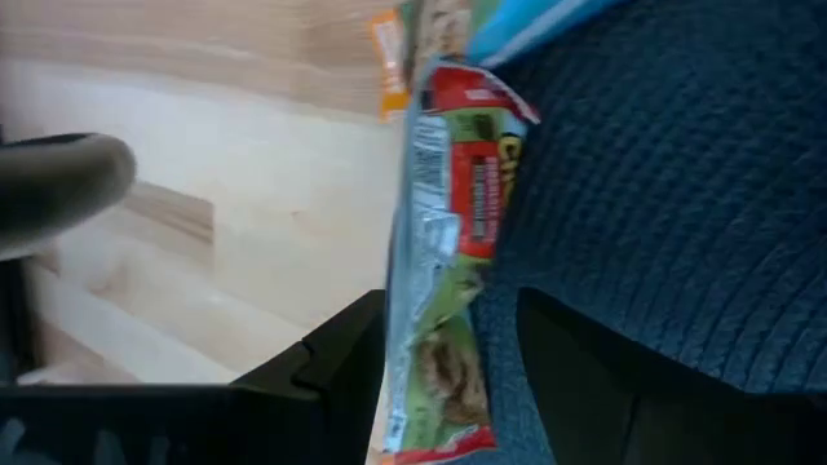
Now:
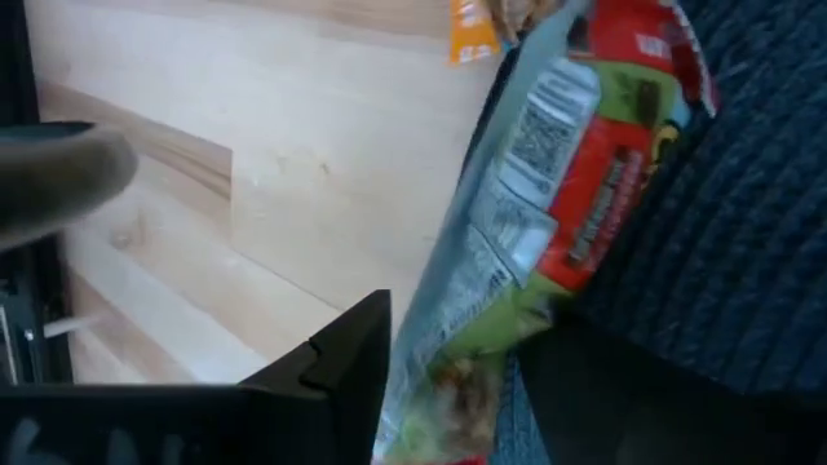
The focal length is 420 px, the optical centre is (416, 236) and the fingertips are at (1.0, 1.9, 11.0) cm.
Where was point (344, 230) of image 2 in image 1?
[314, 264]
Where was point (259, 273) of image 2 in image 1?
[241, 307]
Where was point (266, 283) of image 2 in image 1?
[249, 315]
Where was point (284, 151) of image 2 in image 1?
[260, 202]
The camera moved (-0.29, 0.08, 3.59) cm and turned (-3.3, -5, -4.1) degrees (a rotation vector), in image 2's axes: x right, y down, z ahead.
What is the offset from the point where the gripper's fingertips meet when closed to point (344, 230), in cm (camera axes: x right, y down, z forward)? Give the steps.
Same point in image 1: (314, 264)
Lens distortion: small
Corrected for the turn = (314, 264) rotated by (3.3, 5, 4.1) degrees = (351, 234)
Parallax in x = 351 - 344 = 7 px, too small to triangulate
Depth by eye ~ 14.2 cm
Right of the camera = (x - centre x) * depth / focal length = (344 - 416) * 14.2 / 420 = -2.4 cm
Down from the camera = (y - centre y) * depth / focal length = (230 - 236) * 14.2 / 420 = -0.2 cm
Offset = (right, down, depth) - fingertips = (-2.4, -0.2, 14.2) - (1.0, 1.9, 11.0) = (-3.4, -2.1, 3.2) cm
Is that point where the fingertips would close? no
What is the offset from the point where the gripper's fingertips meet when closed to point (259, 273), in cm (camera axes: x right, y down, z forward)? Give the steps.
Same point in image 1: (241, 307)
Lens distortion: small
Corrected for the turn = (241, 307) rotated by (3.3, 5, 4.1) degrees = (280, 270)
Parallax in x = 280 - 259 = 21 px
Pixels from centre = 280 - 416 = -136 px
Depth = (focal length * move right - pixels from centre * move ahead) / parallax = (420 * (-0.29) - (-136) * 3.59) / 21 = (-121.8 - (-488.24)) / 21 = 366.44 / 21 = 17.4 cm
Right of the camera = (x - centre x) * depth / focal length = (259 - 416) * 17.4 / 420 = -6.5 cm
Down from the camera = (y - centre y) * depth / focal length = (273 - 236) * 17.4 / 420 = 1.5 cm
Offset = (right, down, depth) - fingertips = (-6.5, 1.5, 17.4) - (1.0, 1.9, 11.0) = (-7.5, -0.4, 6.4) cm
Is that point where the fingertips would close? no
